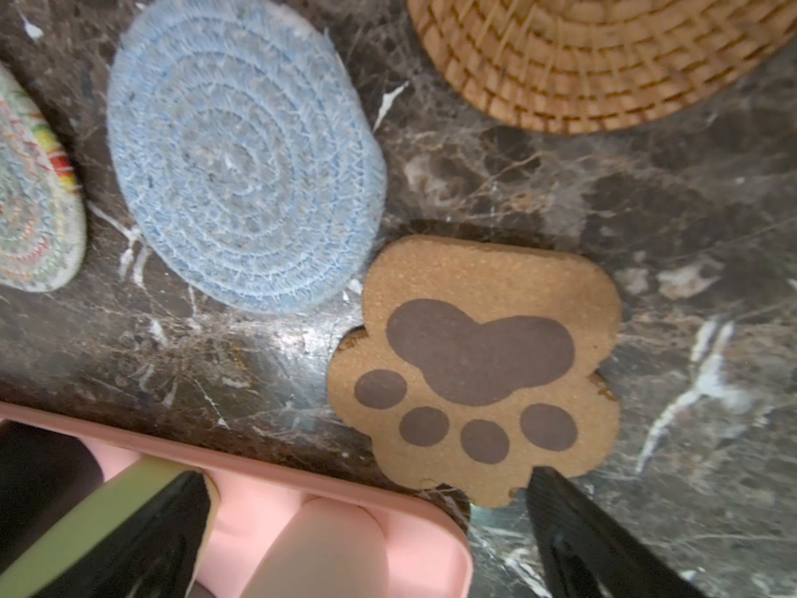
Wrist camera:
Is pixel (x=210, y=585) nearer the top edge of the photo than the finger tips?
No
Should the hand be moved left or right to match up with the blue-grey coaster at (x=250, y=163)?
Left
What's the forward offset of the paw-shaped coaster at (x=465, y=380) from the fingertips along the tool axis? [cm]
4.6 cm
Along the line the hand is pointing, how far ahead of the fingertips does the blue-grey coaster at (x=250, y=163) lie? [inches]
2.5 in
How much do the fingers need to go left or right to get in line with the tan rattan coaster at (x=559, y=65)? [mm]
Right: 51 mm
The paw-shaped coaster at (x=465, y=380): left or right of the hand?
Right
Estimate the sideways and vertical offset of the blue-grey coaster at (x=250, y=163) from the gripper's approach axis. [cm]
Left: 4.2 cm / up: 7.4 cm
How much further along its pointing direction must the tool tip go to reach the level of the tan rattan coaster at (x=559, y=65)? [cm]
4.4 cm
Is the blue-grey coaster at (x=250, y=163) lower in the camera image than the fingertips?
No
